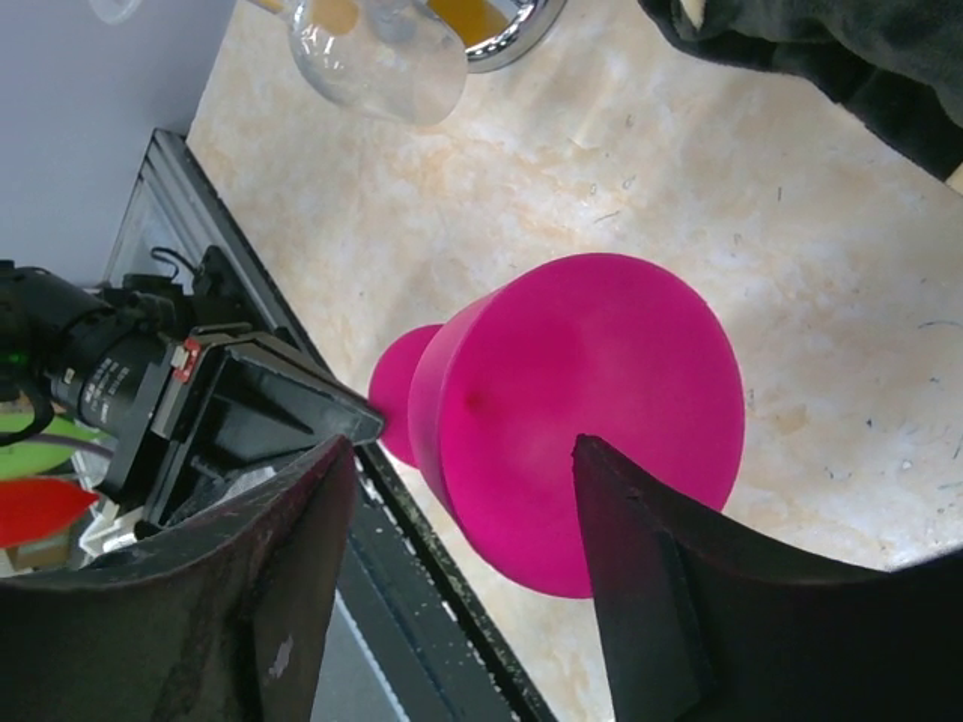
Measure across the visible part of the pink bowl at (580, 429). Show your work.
Physical span ≈ 8.2 cm
Edge pixels: (441, 503), (717, 318)
Apparent span = sqrt((717 - 441)^2 + (503 - 318)^2) = 332 px
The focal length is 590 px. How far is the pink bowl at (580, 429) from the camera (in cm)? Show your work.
Distance from the camera = focal length * physical span / apparent span = 590 * 8.2 / 332 = 14.6 cm
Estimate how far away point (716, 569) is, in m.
0.067
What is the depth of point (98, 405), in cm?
27.8
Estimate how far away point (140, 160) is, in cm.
77.7
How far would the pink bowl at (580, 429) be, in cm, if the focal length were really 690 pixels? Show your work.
Distance from the camera = focal length * physical span / apparent span = 690 * 8.2 / 332 = 17.0 cm
